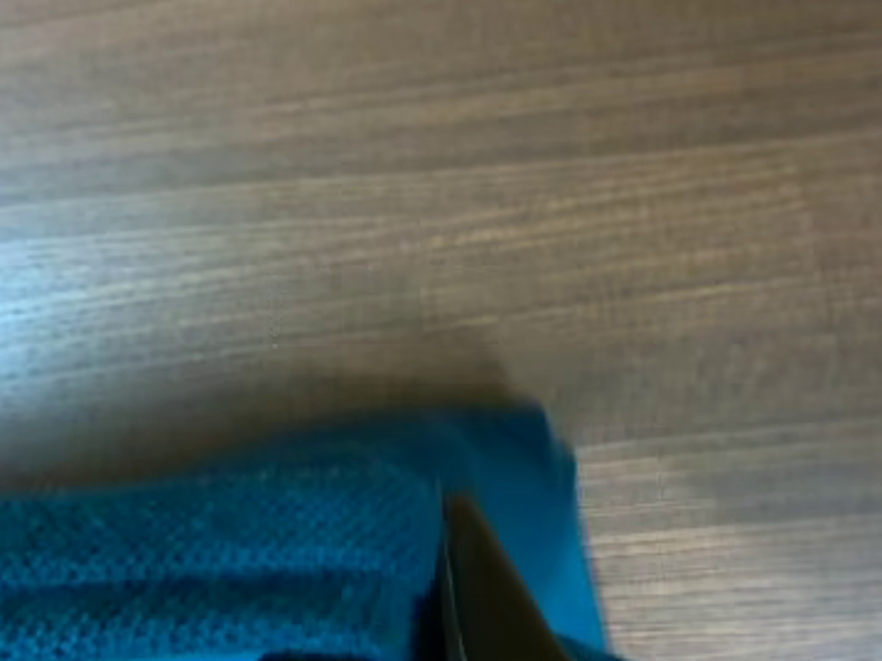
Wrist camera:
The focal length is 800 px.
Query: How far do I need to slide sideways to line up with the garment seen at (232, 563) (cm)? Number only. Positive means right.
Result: -1.5
